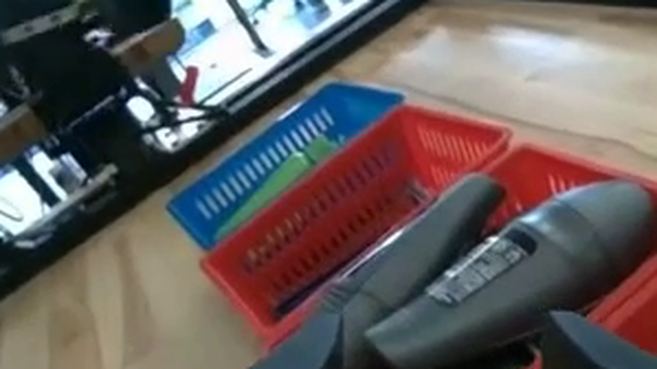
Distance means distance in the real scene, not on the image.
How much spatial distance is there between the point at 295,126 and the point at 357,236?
0.420 feet

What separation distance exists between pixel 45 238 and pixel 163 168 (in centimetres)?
13.1

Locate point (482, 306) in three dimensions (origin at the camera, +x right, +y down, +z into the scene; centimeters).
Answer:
(5.1, 4.0, 23.2)

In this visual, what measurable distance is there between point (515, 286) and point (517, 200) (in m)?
0.10

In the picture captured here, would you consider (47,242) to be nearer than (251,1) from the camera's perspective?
Yes

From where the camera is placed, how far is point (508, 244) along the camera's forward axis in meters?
0.24

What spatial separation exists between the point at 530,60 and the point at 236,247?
0.27 metres

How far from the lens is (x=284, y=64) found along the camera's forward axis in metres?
0.80

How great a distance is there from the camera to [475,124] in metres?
0.36

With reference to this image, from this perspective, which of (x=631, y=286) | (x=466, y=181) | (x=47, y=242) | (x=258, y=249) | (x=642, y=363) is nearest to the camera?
(x=642, y=363)

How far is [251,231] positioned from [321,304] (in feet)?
0.45

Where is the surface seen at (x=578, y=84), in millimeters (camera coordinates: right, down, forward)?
(165, -66, 462)

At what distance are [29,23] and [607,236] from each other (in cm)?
45.7

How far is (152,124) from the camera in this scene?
760 mm

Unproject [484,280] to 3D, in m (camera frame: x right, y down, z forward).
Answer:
(0.053, 0.032, 0.236)

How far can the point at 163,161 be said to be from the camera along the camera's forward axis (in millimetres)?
736

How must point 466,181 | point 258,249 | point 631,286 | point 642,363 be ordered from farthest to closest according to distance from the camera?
point 258,249 > point 466,181 > point 631,286 > point 642,363

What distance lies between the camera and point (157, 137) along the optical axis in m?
0.77

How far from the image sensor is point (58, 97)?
0.68m

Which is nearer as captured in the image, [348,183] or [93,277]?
[348,183]

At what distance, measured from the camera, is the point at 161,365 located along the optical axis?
0.45m

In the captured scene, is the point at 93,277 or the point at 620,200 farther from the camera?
the point at 93,277

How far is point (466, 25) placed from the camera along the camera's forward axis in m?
0.66
